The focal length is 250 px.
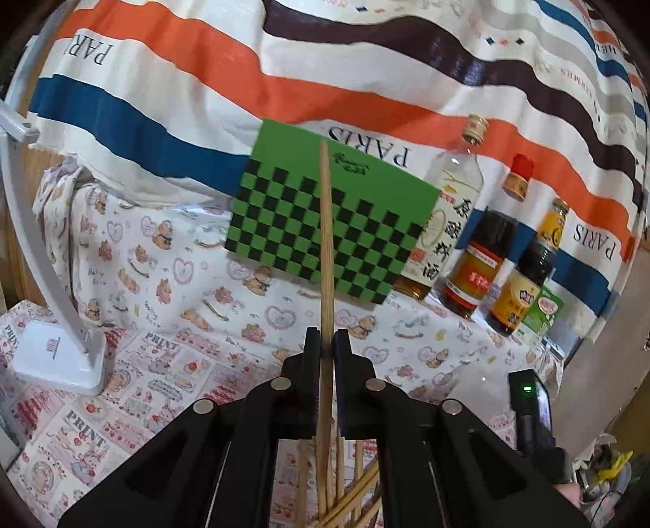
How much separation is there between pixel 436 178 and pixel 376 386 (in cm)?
25.7

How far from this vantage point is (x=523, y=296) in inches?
11.46

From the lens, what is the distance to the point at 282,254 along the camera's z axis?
0.232 m

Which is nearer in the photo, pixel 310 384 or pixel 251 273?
pixel 310 384

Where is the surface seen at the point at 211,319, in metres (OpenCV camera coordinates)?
(-0.139, 0.060, 0.286)

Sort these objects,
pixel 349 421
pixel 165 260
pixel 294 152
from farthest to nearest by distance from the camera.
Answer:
pixel 165 260
pixel 294 152
pixel 349 421

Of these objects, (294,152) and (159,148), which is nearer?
(294,152)

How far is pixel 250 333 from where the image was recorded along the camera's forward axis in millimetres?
290

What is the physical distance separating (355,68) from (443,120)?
0.164 metres

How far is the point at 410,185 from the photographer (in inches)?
7.90

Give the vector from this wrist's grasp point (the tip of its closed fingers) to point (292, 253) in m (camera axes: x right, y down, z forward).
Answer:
(-0.029, -0.051, 0.100)

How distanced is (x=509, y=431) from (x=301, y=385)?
0.484 m

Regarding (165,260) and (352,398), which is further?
(165,260)

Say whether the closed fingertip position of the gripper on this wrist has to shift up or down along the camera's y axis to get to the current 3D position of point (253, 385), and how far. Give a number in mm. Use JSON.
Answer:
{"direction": "down", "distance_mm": 100}

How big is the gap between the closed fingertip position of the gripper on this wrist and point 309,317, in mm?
152

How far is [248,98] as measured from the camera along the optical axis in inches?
8.80

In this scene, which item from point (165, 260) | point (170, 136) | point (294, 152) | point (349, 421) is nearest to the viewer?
point (349, 421)

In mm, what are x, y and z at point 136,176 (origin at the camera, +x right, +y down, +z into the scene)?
(-221, -112, 218)

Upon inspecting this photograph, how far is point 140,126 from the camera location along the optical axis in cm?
19.7

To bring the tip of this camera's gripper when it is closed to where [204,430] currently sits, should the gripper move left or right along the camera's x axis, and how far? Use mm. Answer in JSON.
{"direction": "left", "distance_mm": 32}

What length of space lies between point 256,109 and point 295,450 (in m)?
0.369

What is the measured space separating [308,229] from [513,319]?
341 millimetres

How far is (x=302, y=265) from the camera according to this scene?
236mm

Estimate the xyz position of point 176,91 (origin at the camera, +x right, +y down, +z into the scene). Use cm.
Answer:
(-16.2, -19.7, 18.5)

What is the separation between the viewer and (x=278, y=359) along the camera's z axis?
31.1cm

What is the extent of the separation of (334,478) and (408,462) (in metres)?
0.215

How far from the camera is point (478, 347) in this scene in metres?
0.302
